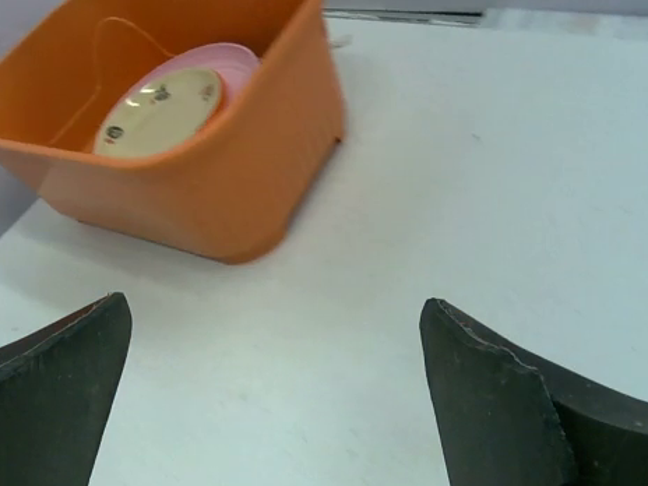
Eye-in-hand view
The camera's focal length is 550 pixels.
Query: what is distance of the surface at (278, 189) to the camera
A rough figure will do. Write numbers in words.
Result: four hundred ninety millimetres
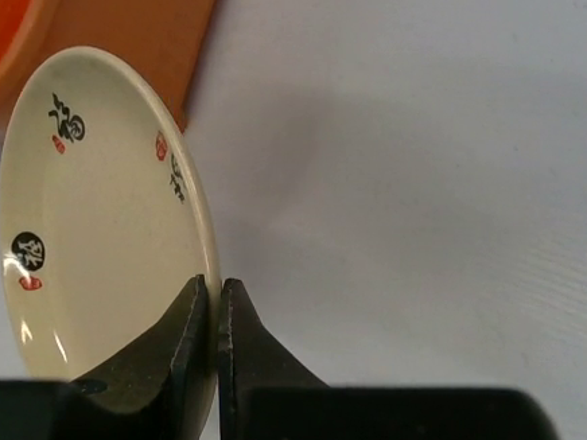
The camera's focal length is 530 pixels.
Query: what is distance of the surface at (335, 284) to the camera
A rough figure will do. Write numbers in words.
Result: three hundred thirty-eight millimetres
